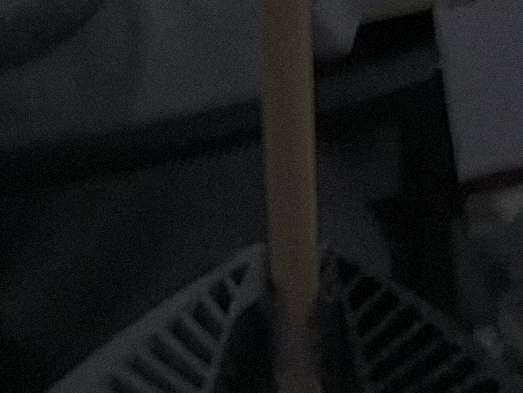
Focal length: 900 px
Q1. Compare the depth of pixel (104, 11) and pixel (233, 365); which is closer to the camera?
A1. pixel (233, 365)

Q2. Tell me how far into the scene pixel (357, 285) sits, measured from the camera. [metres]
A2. 0.123

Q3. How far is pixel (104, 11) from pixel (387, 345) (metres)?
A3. 0.673

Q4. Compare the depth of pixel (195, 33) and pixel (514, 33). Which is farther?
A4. pixel (514, 33)

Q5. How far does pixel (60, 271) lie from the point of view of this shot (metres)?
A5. 0.671

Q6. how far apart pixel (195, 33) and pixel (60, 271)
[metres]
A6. 0.227

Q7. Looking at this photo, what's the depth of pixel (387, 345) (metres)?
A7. 0.113

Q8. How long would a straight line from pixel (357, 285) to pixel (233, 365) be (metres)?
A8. 0.022

